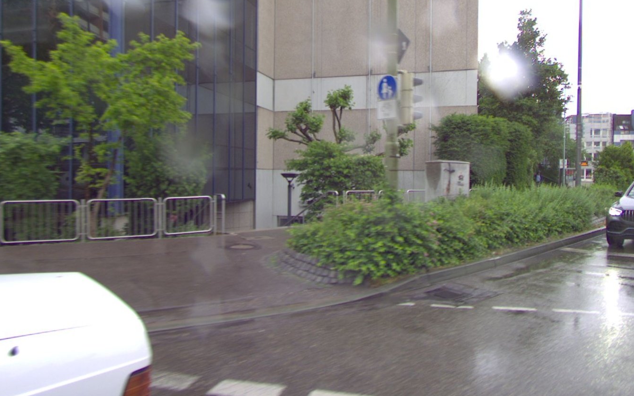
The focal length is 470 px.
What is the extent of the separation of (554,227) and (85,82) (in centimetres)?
1075

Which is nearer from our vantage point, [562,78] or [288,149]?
[288,149]

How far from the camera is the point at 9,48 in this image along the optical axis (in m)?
8.43

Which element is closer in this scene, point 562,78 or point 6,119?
point 6,119

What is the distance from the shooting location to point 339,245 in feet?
22.8

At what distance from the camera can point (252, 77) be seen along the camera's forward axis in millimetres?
25385

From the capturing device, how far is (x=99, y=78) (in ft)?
31.1

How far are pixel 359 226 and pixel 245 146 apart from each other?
62.7ft

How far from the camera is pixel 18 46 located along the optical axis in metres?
8.34

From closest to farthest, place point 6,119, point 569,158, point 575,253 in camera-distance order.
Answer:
point 575,253
point 6,119
point 569,158

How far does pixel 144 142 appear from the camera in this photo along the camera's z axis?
10.6 m

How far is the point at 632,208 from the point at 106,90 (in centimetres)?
1150

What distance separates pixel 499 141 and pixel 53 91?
17444 mm

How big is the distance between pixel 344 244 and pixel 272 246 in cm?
259

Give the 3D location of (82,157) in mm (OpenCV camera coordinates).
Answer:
(-4990, -833, 9928)

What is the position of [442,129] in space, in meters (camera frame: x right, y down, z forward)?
(5.27, -2.77, 19.82)

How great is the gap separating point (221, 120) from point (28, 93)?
1744 centimetres

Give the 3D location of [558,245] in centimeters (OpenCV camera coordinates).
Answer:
(527, 100, 1040)

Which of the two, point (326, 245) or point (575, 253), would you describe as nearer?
point (326, 245)

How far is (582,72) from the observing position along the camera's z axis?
20.2m

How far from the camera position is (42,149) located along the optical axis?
9.45 meters

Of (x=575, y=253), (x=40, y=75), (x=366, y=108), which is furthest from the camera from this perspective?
(x=366, y=108)

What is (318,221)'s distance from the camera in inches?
313
